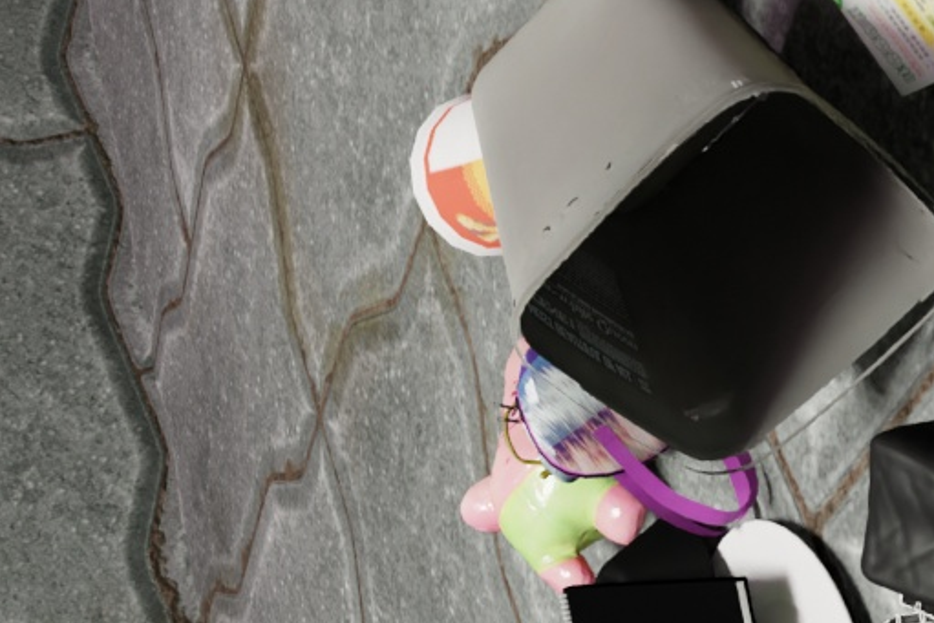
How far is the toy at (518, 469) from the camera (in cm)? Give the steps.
Opposite edges: (506, 359), (637, 535)
True size ≈ 16.5 cm
Apparent size = √((637 - 506)² + (535 - 359)²) = 219 px
Focal length ≈ 1680 px
Depth = focal length · true size / apparent size = 1680 · 16.5 / 219 = 126.6 cm
